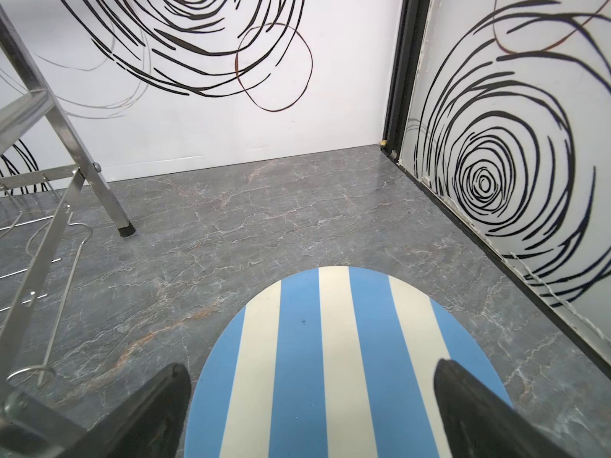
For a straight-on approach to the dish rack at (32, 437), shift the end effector 12 cm to the left and 4 cm down.
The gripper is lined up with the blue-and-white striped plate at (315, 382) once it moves 0 cm to the right and 8 cm down.
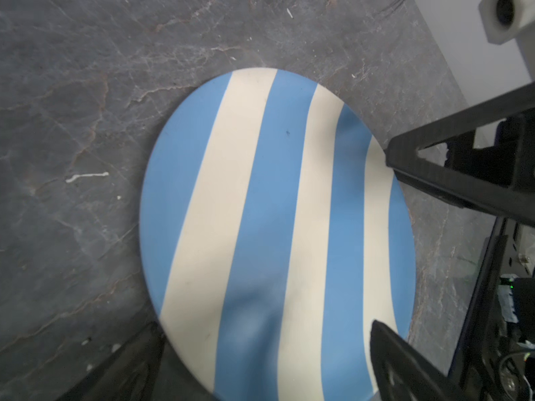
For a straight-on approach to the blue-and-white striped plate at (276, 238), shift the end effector 1 cm to the right and 1 cm up.
